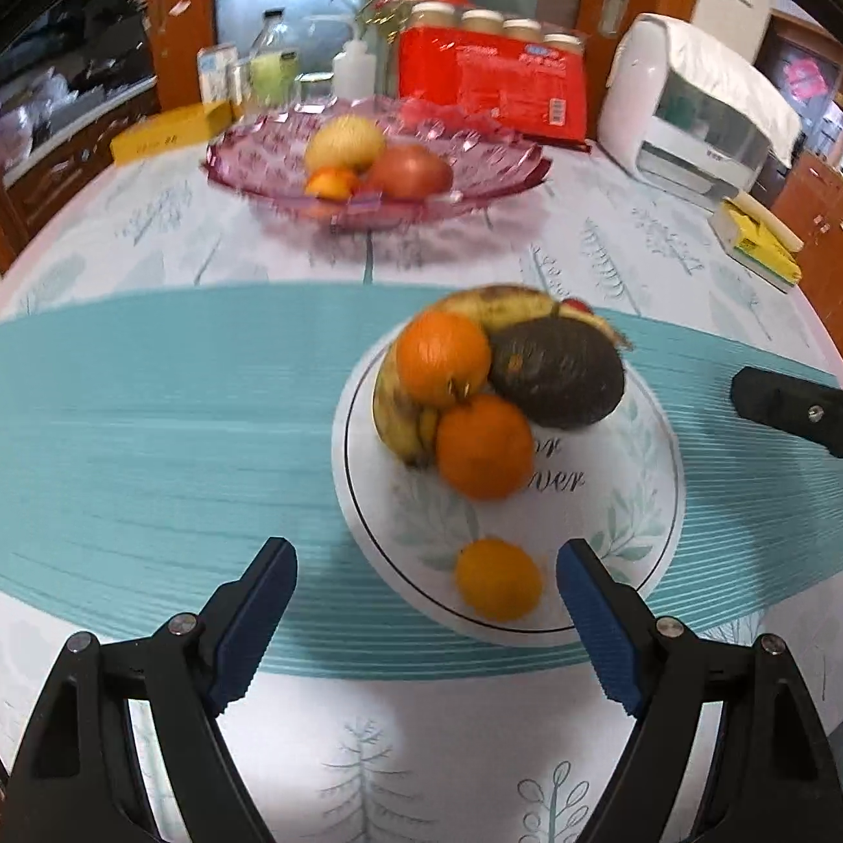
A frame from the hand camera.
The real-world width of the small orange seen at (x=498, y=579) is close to three centimetres.
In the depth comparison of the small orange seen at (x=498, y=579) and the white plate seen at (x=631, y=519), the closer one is the small orange.
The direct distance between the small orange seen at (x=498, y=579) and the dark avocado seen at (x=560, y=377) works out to nine centimetres.
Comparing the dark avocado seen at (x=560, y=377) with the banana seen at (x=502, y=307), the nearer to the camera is the dark avocado.
